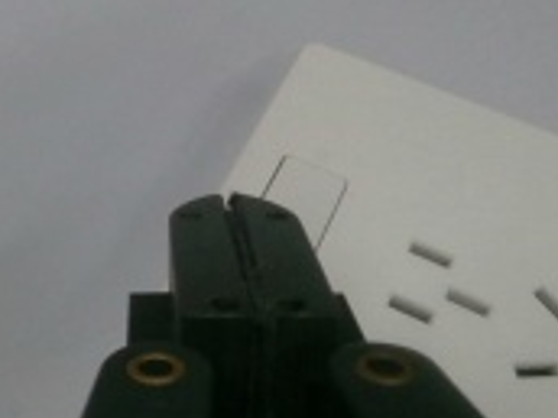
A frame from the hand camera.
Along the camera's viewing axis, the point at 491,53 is 207 mm out.
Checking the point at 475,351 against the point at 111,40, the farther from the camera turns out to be the point at 111,40.
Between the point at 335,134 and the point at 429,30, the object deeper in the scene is the point at 429,30.
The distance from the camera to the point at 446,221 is 144 mm.
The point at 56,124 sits 170 mm from the camera.
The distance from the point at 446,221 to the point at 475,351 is 26 mm.
